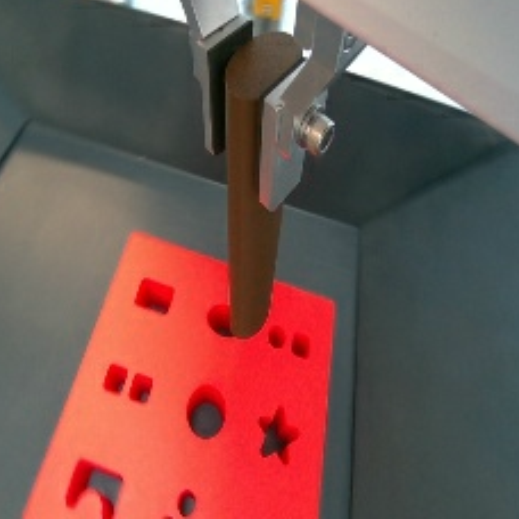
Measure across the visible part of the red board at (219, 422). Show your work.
Real size ~ 22.5 cm
Edge pixels: (78, 373), (323, 459)
Apparent size = sqrt((323 - 78)**2 + (459 - 373)**2) = 260 px
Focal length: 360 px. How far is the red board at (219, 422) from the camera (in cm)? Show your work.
Distance = focal length * real size / apparent size = 360 * 22.5 / 260 = 31.2 cm
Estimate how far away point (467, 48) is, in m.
0.061
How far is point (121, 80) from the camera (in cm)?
43.3
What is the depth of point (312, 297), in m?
0.372
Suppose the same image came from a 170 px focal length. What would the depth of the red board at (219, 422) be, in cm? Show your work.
Distance = focal length * real size / apparent size = 170 * 22.5 / 260 = 14.7 cm
